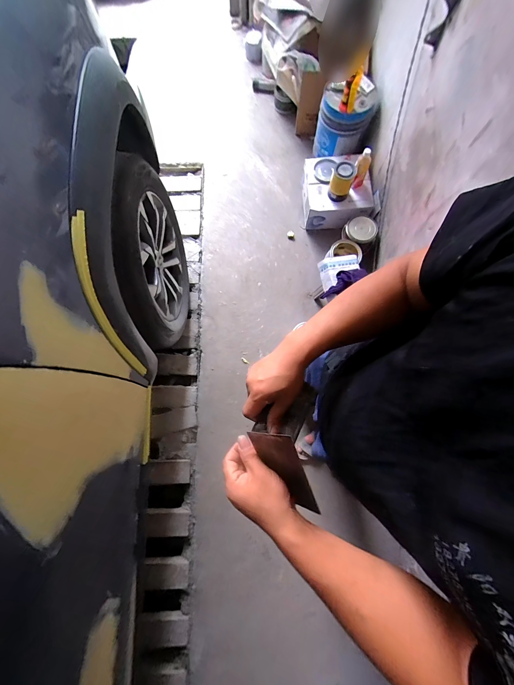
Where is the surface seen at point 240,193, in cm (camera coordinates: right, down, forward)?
(-10.4, -95.9, 165.3)

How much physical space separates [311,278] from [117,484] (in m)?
1.44

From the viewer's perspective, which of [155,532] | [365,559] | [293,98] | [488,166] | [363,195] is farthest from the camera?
[293,98]

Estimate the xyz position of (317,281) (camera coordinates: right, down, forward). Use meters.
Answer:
(0.352, -0.358, 1.497)

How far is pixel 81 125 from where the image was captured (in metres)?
0.59

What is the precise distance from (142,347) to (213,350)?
1.835 feet

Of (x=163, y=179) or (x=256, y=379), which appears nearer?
(x=256, y=379)

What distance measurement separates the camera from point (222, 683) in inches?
43.50

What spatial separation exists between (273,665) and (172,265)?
72.69 inches

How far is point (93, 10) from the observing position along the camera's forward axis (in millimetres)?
780

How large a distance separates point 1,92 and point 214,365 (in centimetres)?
128.5

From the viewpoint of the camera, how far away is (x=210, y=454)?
129.0 centimetres

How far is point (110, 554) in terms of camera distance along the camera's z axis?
3.308ft

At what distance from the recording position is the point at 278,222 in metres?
1.60

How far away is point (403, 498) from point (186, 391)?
1.25 meters

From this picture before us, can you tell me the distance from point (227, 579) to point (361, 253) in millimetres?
1771

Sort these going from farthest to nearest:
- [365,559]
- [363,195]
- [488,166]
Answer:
[363,195], [488,166], [365,559]

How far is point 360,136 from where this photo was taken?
1.41 meters

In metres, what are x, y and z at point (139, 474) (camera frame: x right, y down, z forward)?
(-0.564, 0.636, 1.235)

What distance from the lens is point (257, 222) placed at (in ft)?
5.26

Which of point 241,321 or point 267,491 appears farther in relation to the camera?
point 241,321

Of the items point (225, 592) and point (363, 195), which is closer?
point (225, 592)

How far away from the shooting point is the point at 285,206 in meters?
1.67
